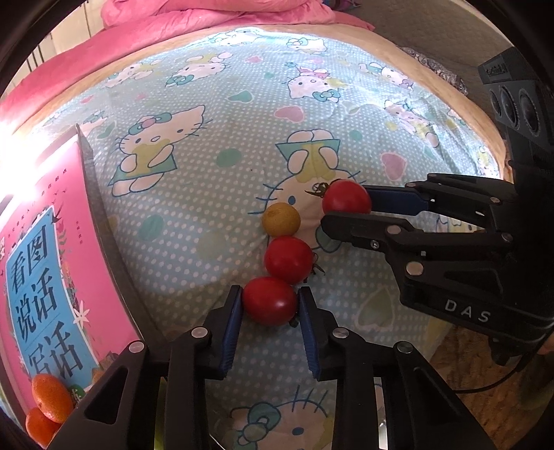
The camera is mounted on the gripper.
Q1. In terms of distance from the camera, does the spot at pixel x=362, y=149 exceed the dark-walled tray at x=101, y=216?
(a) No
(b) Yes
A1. b

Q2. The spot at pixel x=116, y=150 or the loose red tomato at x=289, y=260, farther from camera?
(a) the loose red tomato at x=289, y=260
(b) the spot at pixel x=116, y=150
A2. b

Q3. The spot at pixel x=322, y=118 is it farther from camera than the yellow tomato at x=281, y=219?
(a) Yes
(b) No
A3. a

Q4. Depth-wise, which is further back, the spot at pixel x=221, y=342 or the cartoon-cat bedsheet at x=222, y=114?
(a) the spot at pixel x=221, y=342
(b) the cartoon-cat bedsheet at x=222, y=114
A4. b

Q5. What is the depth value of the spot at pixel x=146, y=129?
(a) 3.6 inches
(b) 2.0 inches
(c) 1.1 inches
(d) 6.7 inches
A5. d

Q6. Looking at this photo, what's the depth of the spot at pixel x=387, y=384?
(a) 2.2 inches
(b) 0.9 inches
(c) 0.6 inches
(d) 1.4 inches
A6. a

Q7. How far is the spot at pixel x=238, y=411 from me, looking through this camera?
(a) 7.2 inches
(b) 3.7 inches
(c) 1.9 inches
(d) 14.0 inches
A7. b

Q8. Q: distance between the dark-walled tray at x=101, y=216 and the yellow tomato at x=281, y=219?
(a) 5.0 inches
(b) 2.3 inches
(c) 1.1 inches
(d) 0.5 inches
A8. a

